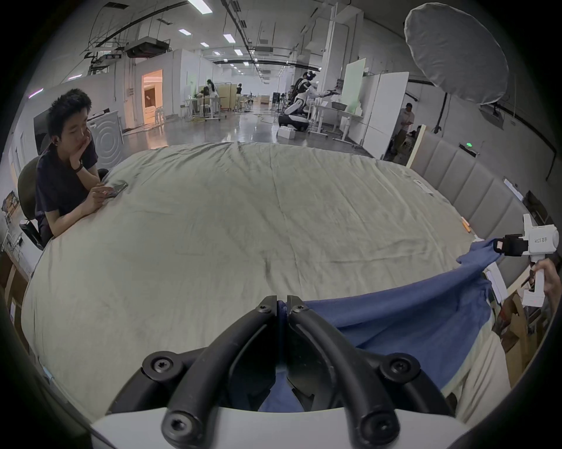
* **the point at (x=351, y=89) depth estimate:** 2.783 m
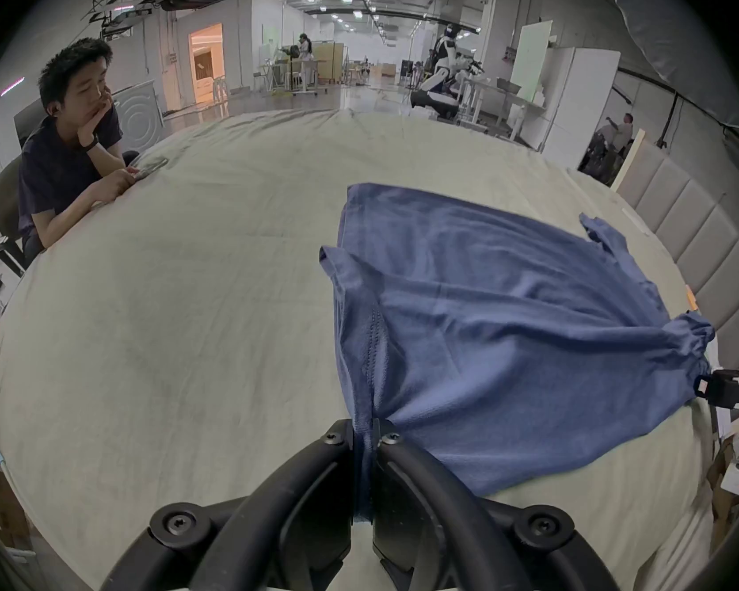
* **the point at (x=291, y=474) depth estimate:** 0.062 m
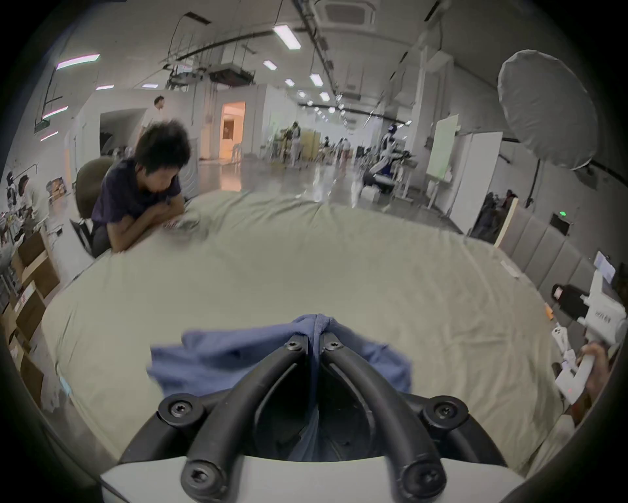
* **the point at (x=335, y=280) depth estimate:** 0.466 m
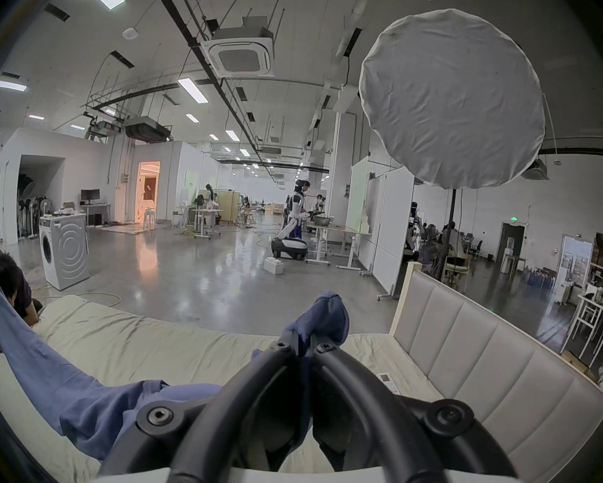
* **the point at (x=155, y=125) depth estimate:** 4.593 m
